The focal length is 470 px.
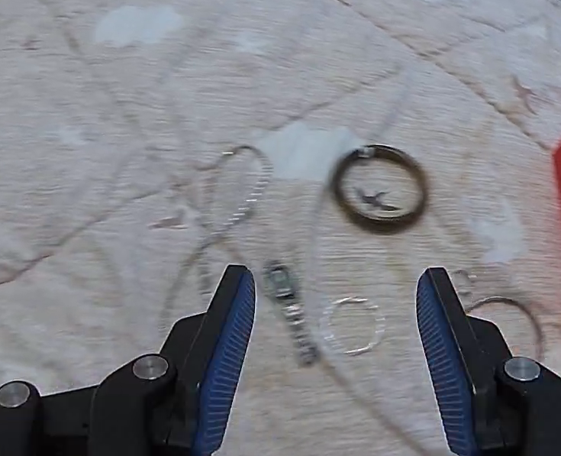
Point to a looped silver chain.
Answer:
(233, 204)

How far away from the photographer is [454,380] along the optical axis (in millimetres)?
85

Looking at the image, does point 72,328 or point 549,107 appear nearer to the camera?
point 72,328

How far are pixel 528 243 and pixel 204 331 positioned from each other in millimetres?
309

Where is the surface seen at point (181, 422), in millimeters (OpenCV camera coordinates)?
(-18, 34, 77)

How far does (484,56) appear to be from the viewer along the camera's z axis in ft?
1.46

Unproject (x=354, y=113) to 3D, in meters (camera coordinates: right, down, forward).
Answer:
(0.064, -0.099, 0.394)

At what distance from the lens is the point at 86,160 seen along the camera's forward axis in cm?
36.1

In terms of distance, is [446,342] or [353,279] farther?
[353,279]

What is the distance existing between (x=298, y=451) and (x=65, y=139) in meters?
0.30

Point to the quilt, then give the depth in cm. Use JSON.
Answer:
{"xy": [249, 5], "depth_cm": 48.1}

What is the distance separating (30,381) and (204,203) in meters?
0.18

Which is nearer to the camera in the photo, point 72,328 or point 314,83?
point 72,328

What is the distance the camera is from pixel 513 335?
29.6 centimetres

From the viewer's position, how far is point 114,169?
0.36 m

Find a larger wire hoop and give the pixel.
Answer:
[508,315]

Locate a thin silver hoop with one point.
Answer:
[353, 326]

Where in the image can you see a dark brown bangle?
(380, 196)

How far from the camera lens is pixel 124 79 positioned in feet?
1.36

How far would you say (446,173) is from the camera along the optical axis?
0.36 metres

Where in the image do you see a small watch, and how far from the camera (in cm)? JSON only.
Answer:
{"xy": [291, 311], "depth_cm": 31.0}

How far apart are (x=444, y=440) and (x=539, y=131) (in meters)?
0.30

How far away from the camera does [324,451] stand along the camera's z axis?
267 mm
